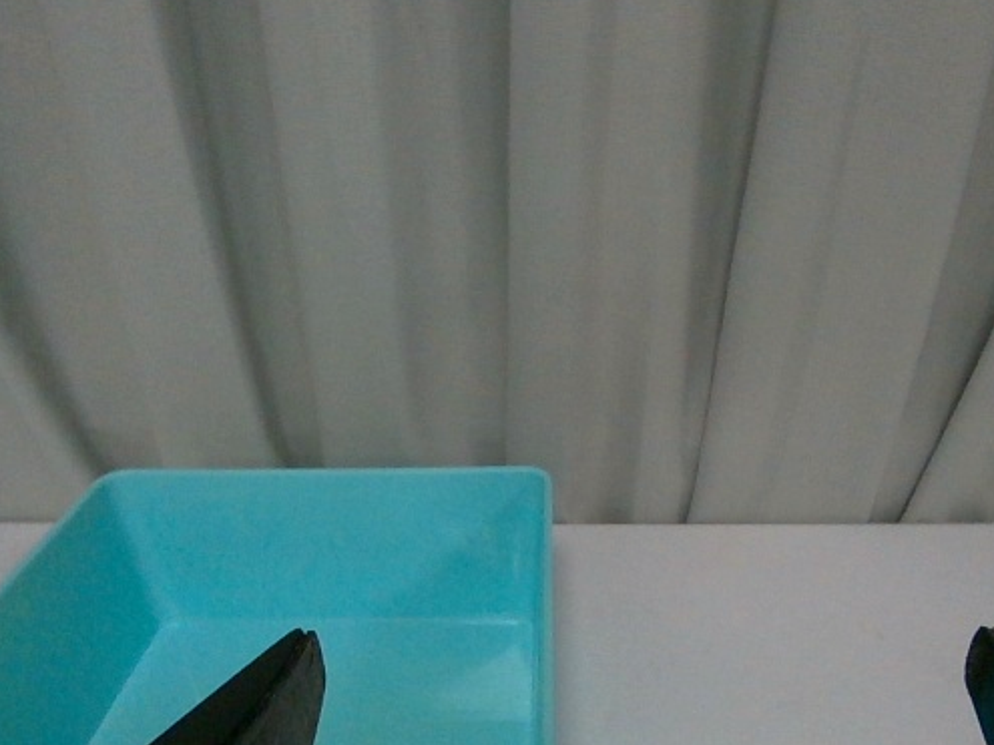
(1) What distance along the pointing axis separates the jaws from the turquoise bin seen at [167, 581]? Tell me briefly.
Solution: 11.3 inches or so.
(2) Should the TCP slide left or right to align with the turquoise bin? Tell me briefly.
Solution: I'm going with left.
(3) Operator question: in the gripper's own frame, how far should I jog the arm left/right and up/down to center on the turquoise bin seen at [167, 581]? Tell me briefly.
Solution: Go 9.2 inches to the left and 8.5 inches down.
